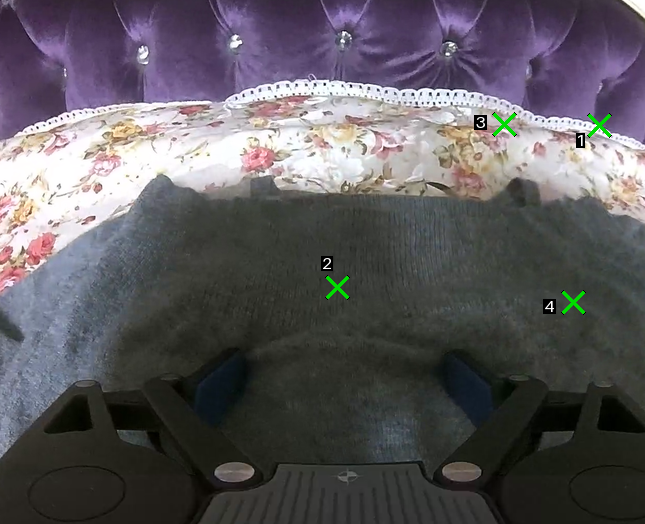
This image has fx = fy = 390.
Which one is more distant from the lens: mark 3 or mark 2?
Mark 3 lies farther out.
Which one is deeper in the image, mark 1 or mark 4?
Mark 1 is more distant.
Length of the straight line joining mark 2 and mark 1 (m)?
About 0.375 meters.
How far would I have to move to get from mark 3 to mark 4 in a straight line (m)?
That's roughly 0.202 meters.
